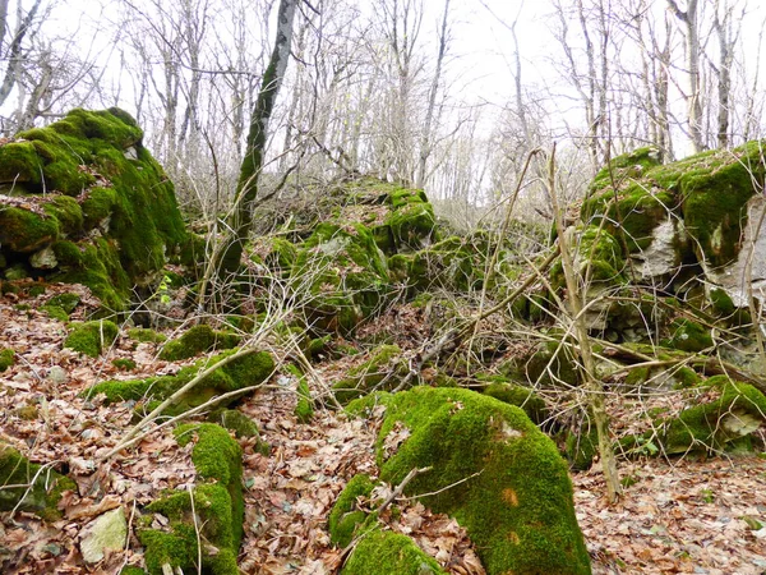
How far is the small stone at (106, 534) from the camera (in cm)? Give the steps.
Opposite edges: (79, 548), (127, 524)
Actual span ≈ 30.7 cm
Span in pixels = sqrt((127 - 79)^2 + (548 - 524)^2) = 54 px
Focal length ≈ 440 px
Depth = focal length * actual span / span in pixels = 440 * 30.7 / 54 = 250.1 cm
